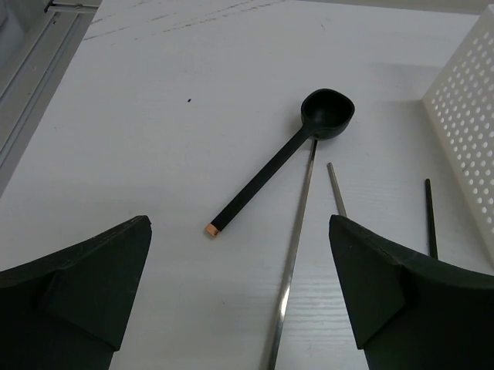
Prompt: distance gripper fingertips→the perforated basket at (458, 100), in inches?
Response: My estimate: 10 in.

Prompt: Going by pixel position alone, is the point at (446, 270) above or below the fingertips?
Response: In the picture, the point at (446, 270) is below the fingertips.

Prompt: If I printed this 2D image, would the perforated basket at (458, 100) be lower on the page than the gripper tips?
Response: No.

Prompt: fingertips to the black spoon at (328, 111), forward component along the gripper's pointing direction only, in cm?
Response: Close to 16 cm.

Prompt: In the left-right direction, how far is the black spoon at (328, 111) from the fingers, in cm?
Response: 8 cm right.

